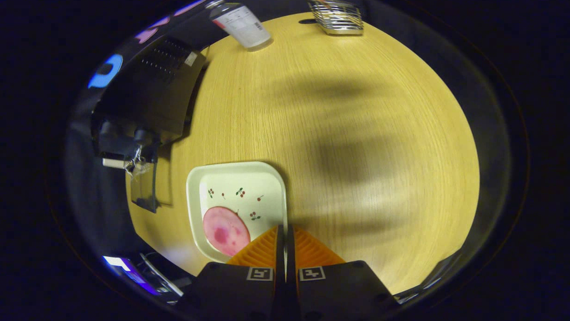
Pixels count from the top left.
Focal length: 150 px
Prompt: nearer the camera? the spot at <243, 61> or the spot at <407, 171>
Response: the spot at <407, 171>

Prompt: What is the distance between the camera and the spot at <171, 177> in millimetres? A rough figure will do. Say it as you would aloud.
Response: two hundred thirty-four millimetres

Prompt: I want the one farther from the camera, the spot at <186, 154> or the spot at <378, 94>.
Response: the spot at <186, 154>

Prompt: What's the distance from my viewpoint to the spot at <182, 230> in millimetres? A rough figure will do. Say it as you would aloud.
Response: two hundred seventeen millimetres

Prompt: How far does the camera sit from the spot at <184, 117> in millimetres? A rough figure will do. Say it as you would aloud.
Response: two hundred seven millimetres

